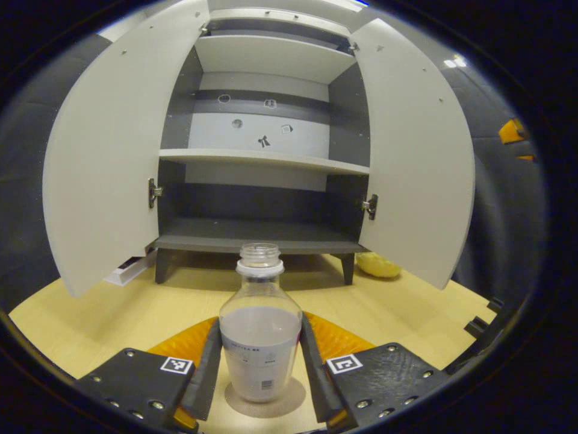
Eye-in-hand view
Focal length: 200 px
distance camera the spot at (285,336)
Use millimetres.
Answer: around 115 mm
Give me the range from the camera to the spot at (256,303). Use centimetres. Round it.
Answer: around 12 cm
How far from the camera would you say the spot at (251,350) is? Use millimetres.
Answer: around 108 mm
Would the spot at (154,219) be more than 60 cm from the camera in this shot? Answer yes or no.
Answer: no
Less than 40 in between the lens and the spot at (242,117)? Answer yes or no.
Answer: yes
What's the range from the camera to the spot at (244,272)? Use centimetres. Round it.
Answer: around 12 cm
